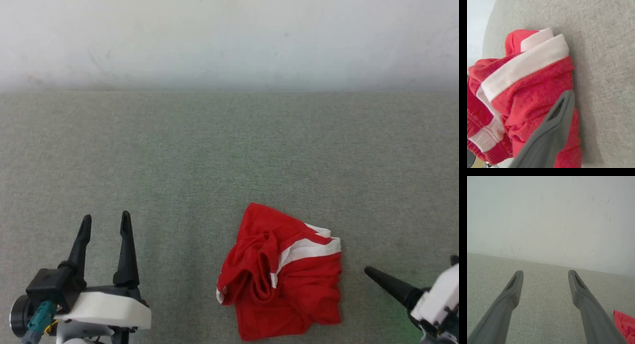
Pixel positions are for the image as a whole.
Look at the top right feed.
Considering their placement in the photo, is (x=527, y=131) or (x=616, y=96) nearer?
(x=616, y=96)

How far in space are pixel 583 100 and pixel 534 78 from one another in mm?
41

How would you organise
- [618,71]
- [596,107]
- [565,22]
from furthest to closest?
[565,22]
[596,107]
[618,71]

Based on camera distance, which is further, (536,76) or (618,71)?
(536,76)

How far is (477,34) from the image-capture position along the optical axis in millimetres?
1075

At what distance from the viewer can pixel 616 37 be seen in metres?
0.107

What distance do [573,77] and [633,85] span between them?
6.2cm

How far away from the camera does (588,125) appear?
0.468 ft

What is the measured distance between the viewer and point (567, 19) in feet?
0.509

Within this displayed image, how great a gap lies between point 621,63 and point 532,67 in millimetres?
61

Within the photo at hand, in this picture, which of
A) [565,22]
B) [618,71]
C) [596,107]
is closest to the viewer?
[618,71]

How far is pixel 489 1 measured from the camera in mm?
785

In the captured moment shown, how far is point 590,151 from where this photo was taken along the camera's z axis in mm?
144

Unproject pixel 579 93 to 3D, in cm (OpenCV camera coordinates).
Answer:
(2.2, 0.8, 14.9)

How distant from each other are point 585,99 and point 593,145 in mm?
36

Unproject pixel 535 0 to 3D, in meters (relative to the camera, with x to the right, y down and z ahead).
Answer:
(-0.018, -0.094, 0.216)

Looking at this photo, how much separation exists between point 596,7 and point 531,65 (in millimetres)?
60

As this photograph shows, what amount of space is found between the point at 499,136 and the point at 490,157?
0.020m

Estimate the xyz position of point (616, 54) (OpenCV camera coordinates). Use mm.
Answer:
(40, -18, 109)

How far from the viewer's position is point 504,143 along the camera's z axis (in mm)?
202

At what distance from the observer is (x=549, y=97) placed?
0.445 feet

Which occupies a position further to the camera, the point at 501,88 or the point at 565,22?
the point at 565,22

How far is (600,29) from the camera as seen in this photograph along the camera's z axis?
121 millimetres
